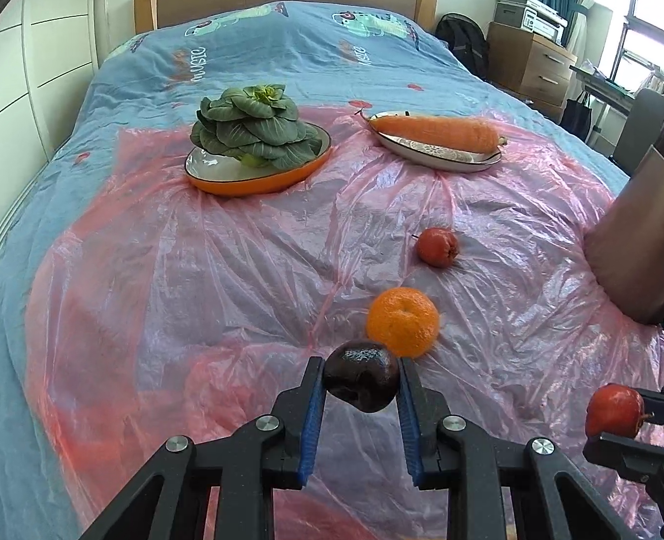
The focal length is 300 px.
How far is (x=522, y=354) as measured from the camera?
174mm

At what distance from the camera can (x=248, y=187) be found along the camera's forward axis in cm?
27.0

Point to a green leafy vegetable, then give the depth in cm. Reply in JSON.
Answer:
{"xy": [251, 121], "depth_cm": 27.0}

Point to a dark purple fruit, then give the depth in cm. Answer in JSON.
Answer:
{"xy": [360, 383], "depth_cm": 10.1}

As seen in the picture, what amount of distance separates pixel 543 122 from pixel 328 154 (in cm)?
76.6

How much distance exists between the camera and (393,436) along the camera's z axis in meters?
0.14

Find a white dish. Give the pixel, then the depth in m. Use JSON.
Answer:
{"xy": [435, 153], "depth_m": 0.339}

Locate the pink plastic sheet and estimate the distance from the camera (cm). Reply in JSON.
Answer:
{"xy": [209, 276], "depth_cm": 20.5}

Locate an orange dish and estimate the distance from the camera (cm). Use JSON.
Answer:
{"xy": [238, 183], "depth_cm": 26.8}

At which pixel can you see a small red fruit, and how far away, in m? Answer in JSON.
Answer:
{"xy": [438, 247], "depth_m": 0.217}

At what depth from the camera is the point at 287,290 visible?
0.20 meters

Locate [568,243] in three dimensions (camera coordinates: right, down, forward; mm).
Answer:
(248, -33, 248)

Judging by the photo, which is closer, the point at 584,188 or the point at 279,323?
the point at 279,323

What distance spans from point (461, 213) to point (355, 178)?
108 millimetres

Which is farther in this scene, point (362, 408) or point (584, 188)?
point (584, 188)

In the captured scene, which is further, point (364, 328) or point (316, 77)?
point (316, 77)

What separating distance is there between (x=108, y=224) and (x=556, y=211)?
490 millimetres

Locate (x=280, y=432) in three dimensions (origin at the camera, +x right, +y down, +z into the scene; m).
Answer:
(-0.015, 0.044, 0.074)

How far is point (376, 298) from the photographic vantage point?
0.667 feet

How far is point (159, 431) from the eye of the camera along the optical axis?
0.12 m

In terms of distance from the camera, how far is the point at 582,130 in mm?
1227

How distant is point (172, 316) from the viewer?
0.587 feet

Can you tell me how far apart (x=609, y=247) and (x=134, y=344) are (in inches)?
17.22
